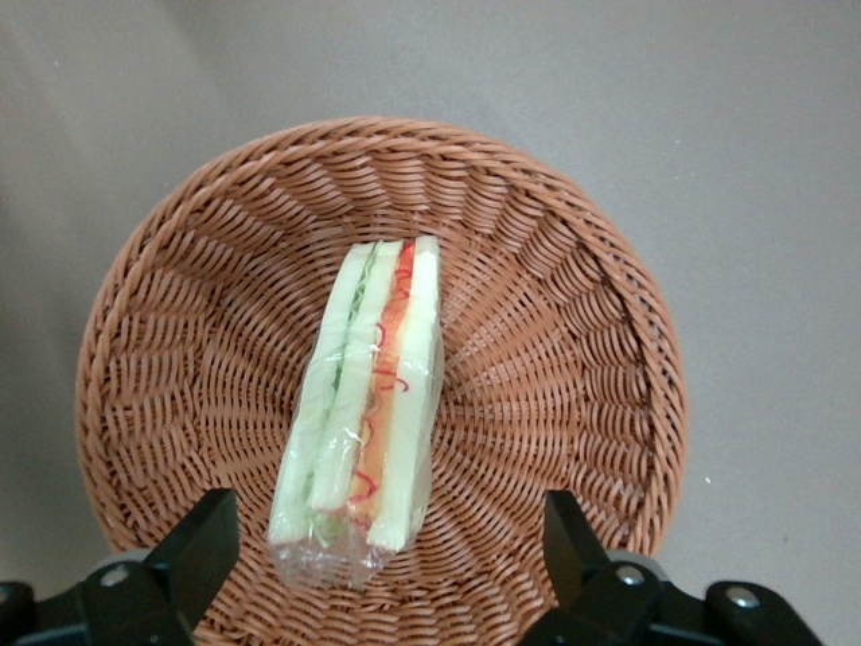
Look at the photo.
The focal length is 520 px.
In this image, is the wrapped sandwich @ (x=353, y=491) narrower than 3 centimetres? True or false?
False.
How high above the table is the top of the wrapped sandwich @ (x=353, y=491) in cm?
13.4 centimetres.
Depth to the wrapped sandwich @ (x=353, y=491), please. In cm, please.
17.8 centimetres.
